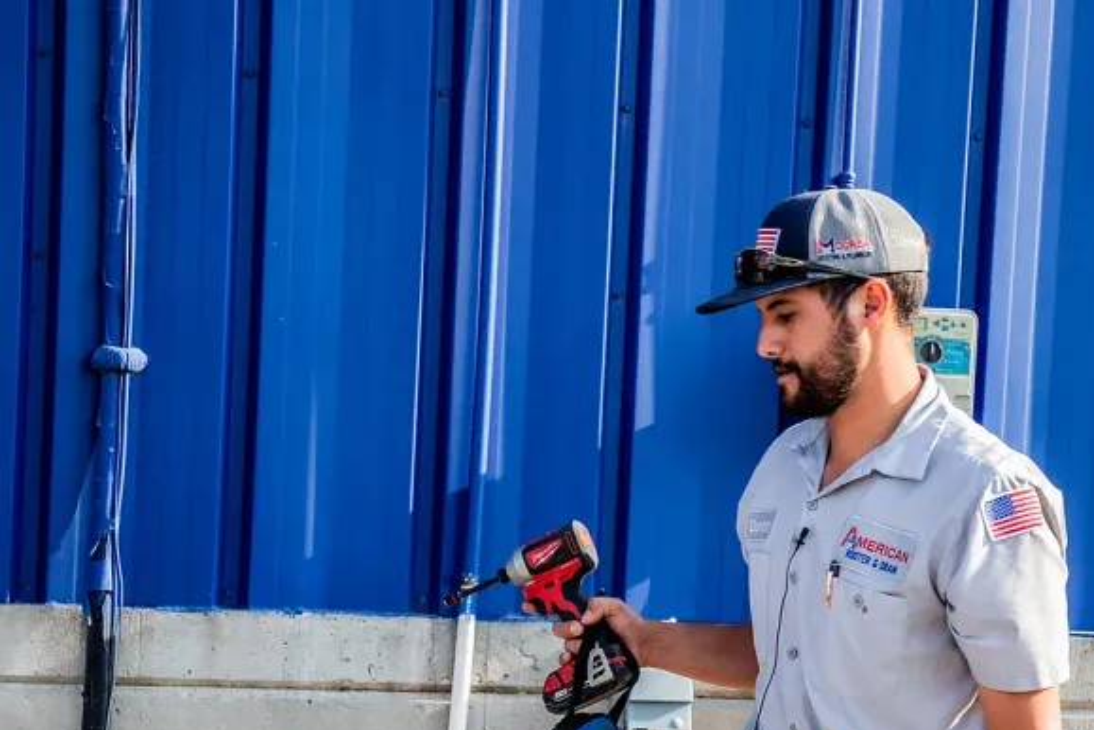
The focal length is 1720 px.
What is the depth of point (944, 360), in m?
4.332
